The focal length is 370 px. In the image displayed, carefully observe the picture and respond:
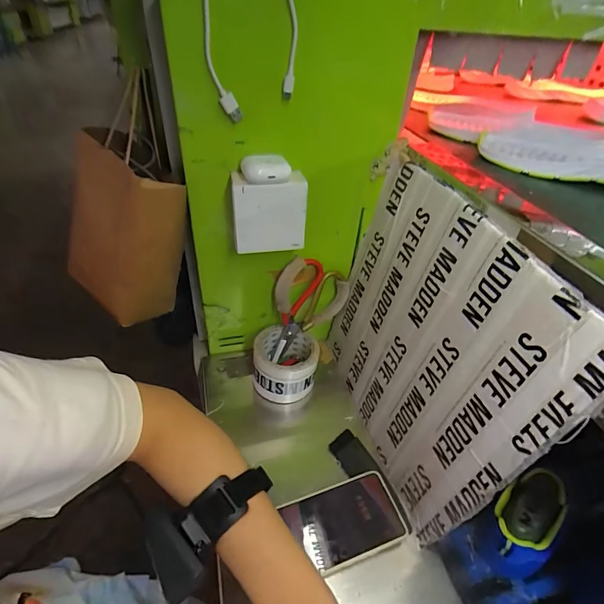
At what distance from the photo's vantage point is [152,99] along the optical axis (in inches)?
16.53

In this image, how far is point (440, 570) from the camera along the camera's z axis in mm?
411

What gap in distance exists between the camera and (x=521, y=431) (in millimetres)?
301

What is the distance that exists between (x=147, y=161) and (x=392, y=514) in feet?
1.691

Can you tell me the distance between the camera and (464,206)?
363mm

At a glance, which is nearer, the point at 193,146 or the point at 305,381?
the point at 193,146

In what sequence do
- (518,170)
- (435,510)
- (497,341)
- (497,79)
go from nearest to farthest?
(497,341) → (435,510) → (518,170) → (497,79)

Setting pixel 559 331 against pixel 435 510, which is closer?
pixel 559 331

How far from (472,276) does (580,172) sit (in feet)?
0.681

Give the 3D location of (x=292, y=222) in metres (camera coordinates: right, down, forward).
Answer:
(-0.011, -0.096, 0.450)

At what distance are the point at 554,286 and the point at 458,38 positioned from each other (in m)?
0.321

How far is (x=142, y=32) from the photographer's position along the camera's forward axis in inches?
14.89

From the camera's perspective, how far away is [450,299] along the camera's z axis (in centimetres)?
37.4

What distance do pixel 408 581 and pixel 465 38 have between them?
0.608m

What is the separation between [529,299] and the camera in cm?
29.5

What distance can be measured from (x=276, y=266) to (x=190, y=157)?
19.1 centimetres

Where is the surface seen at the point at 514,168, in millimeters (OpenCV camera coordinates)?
(256, -161, 446)

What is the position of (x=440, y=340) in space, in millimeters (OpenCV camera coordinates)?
(146, 40, 391)

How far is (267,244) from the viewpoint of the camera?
1.508ft

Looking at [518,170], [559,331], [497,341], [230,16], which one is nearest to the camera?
[559,331]

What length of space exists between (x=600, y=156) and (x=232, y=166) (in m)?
0.443

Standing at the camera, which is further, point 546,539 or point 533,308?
point 546,539

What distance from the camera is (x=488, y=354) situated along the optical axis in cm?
33.2
